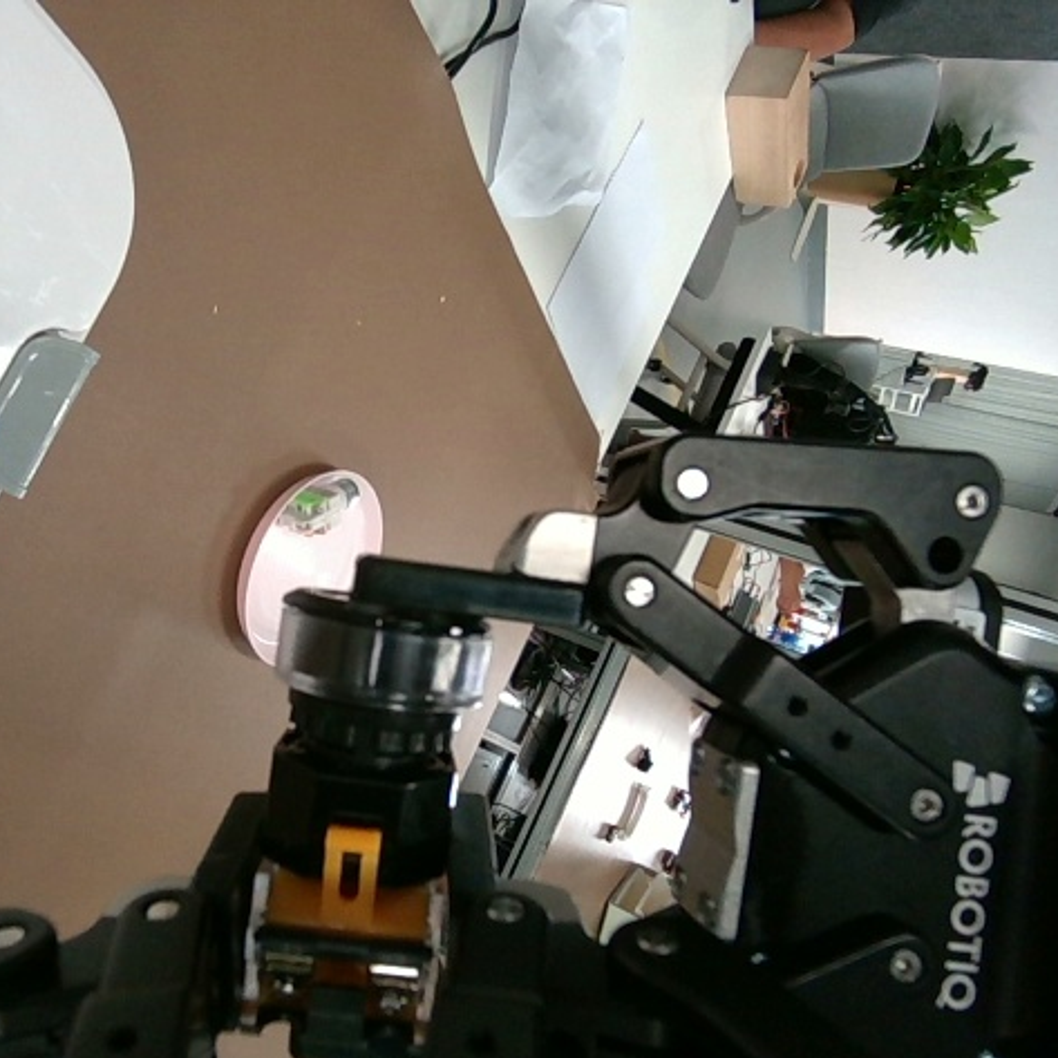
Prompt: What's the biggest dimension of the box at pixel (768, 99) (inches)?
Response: around 9.7 in

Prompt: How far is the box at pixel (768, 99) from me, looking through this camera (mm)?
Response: around 1262 mm

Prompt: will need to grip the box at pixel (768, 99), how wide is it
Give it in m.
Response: around 0.129 m

